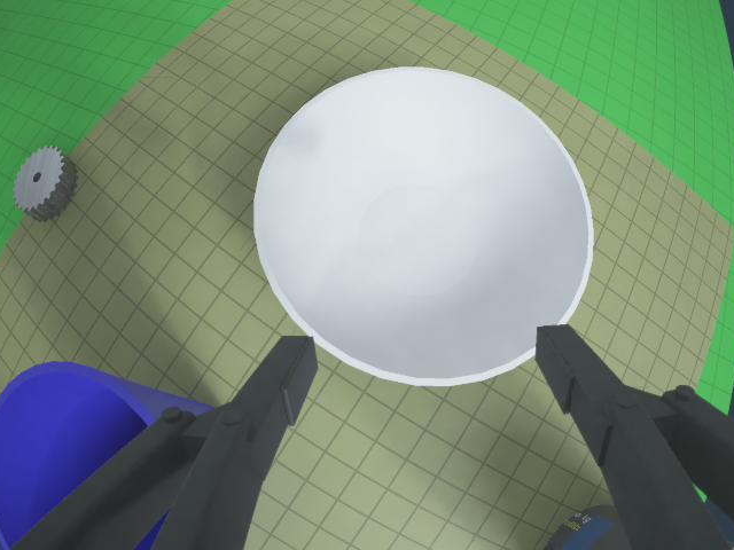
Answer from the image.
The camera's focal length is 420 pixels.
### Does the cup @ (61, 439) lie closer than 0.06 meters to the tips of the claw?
nope

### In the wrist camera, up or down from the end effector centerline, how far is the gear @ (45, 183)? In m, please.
up: 0.058 meters

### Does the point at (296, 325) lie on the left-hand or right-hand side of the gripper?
left

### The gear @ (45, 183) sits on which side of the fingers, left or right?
left

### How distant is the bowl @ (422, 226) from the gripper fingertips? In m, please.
0.119 meters

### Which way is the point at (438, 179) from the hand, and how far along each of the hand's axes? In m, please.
right: 0.010 meters / up: 0.040 meters / forward: 0.134 meters

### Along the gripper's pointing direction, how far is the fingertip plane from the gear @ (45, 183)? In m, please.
0.081 meters

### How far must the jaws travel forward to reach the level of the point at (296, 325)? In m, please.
0.082 meters

